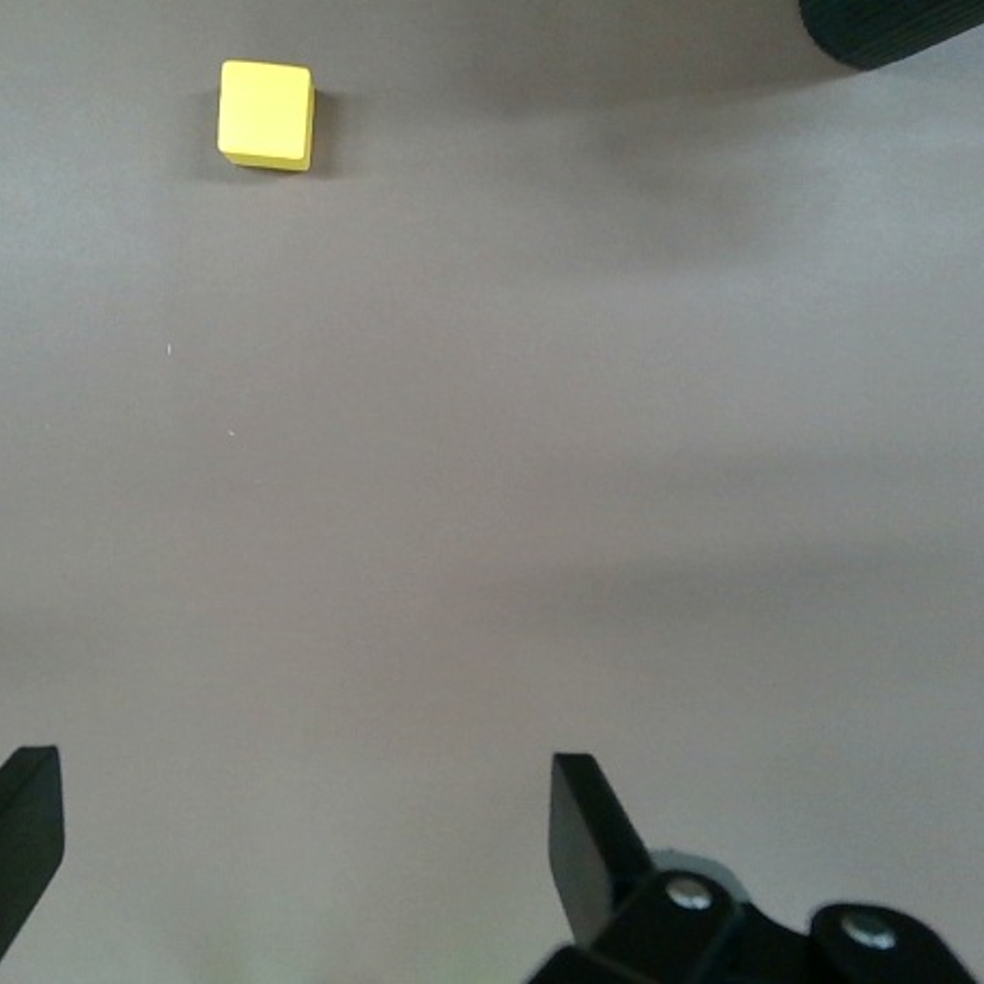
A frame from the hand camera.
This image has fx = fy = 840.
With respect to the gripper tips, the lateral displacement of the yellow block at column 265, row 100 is 0.04m left.
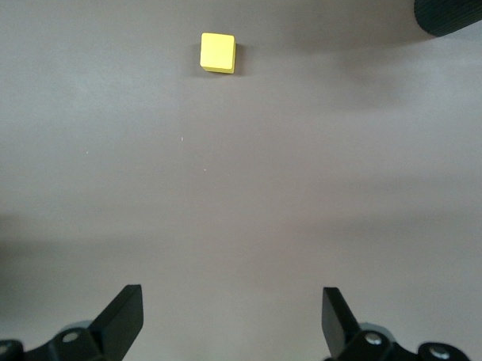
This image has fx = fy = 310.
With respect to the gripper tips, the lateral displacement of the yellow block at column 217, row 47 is 0.04m left.
